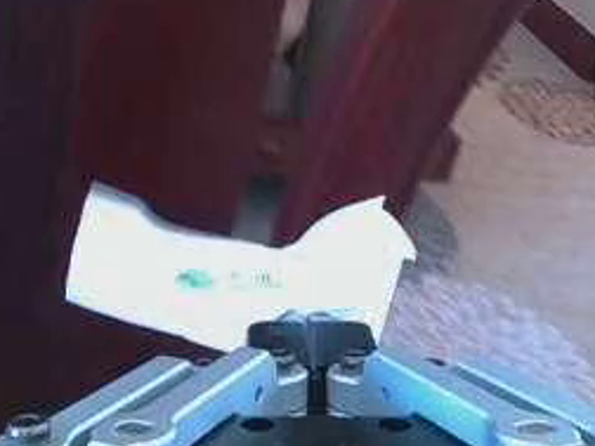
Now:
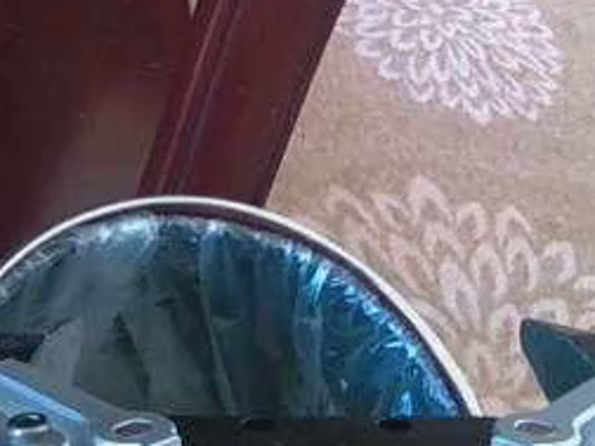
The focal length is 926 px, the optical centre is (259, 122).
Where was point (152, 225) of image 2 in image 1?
out of view
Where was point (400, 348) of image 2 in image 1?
out of view
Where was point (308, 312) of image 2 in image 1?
out of view
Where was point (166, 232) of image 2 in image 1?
out of view
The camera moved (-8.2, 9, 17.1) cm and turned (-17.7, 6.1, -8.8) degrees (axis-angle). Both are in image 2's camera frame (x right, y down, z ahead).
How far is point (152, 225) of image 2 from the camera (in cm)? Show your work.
In image 1: out of view, so can't triangulate
Estimated depth ~ 39.4 cm
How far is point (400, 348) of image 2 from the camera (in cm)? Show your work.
In image 1: out of view, so can't triangulate
Estimated depth ~ 40.6 cm
